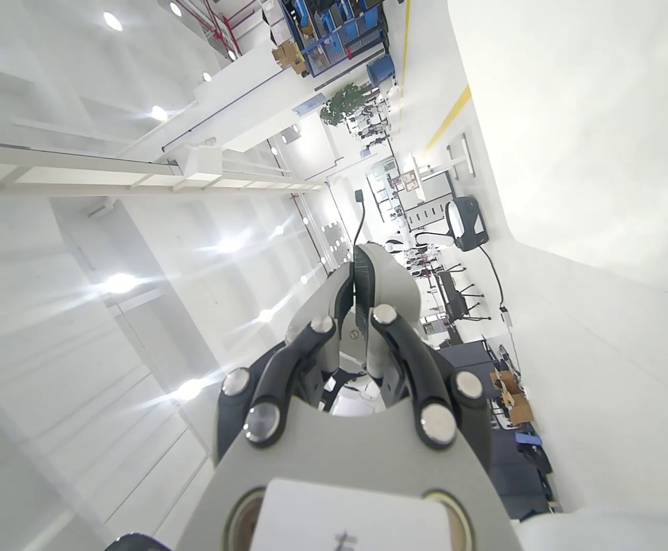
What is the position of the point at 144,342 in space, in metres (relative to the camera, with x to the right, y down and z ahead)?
(-3.534, 1.425, 3.918)

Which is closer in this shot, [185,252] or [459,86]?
[459,86]

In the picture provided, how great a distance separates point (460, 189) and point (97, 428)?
6.139 m

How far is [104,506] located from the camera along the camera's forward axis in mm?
3102

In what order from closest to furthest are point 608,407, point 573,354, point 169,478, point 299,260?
1. point 608,407
2. point 573,354
3. point 169,478
4. point 299,260

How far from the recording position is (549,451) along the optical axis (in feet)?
11.336

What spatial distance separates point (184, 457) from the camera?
3.999 metres

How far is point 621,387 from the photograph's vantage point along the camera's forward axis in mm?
1461

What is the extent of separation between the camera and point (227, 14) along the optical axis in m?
5.702

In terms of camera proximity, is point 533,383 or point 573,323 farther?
point 533,383

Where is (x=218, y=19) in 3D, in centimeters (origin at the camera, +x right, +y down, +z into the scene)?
(-333.3, -587.9, 572.7)

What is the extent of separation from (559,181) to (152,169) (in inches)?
218.78

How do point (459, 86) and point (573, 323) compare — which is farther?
point (459, 86)

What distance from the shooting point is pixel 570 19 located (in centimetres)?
25.9

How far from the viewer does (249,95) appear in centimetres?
458.7

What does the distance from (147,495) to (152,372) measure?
177.6cm

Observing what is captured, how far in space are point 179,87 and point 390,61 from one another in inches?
173.69

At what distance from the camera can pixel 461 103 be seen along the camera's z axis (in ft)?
7.620

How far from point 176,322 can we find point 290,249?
344.6cm

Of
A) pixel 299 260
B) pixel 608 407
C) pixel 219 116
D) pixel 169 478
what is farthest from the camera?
pixel 299 260

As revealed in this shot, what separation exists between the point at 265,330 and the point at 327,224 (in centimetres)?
396.6

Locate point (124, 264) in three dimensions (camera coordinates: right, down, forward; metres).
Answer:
(-3.954, 0.109, 4.014)

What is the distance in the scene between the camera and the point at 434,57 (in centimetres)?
255.1
